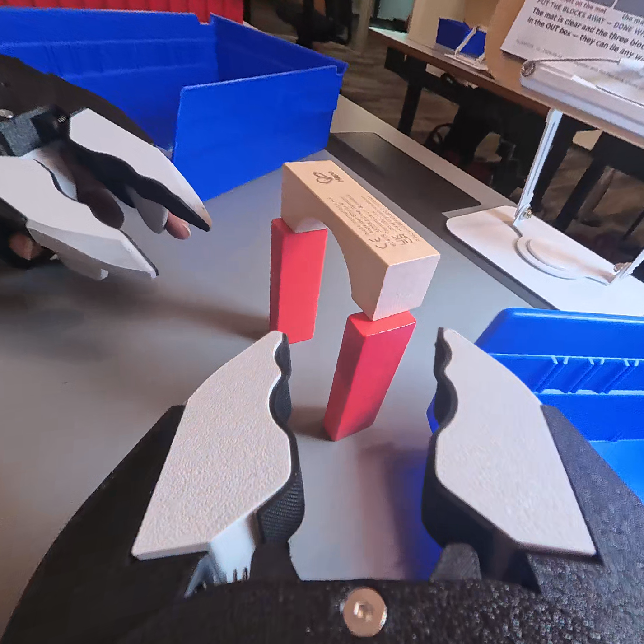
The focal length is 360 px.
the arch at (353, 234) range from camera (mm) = 154
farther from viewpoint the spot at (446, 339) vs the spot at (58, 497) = spot at (58, 497)
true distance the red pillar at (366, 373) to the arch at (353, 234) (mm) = 65
